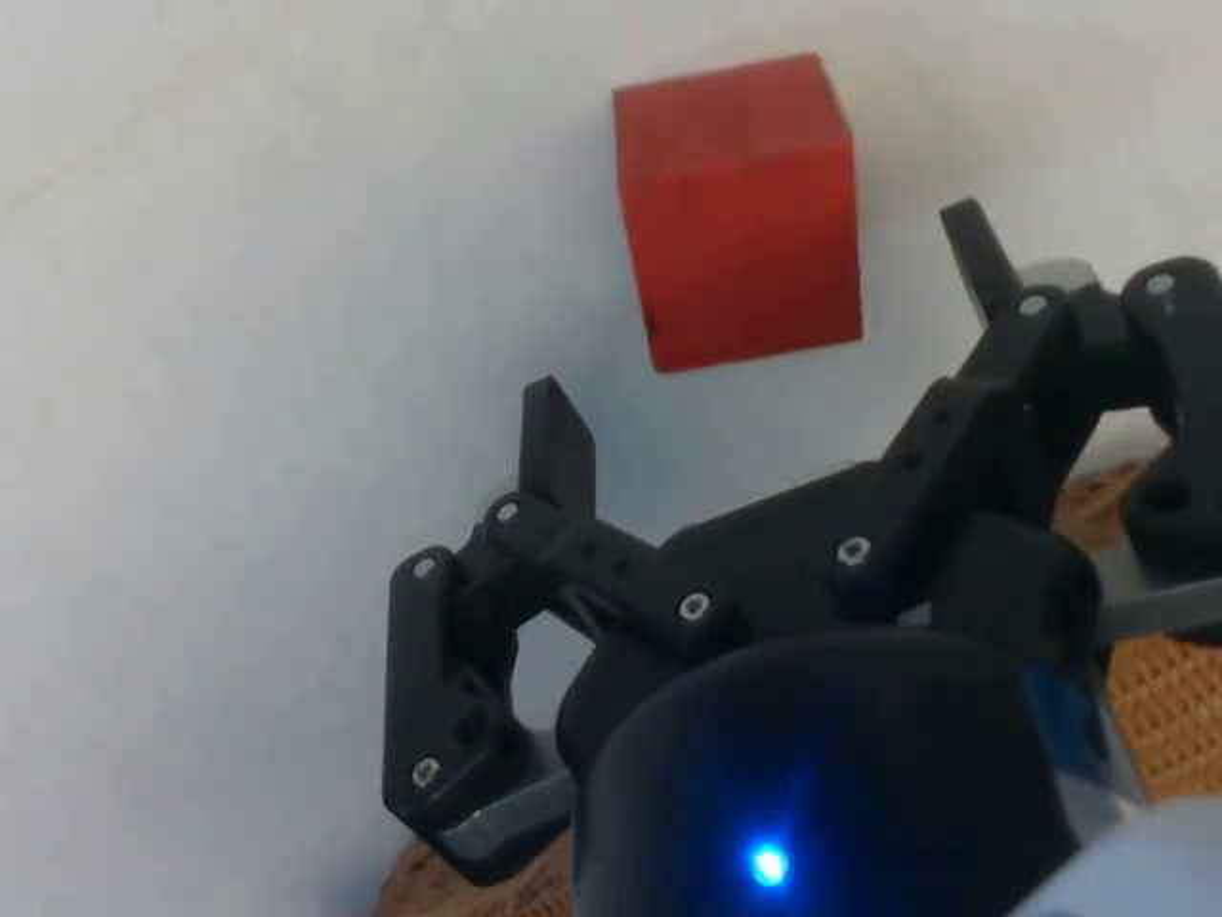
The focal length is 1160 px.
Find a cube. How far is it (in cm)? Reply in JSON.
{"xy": [739, 205], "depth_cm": 23.9}
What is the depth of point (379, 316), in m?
0.316
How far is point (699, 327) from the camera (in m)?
0.258
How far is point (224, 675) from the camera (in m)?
0.401
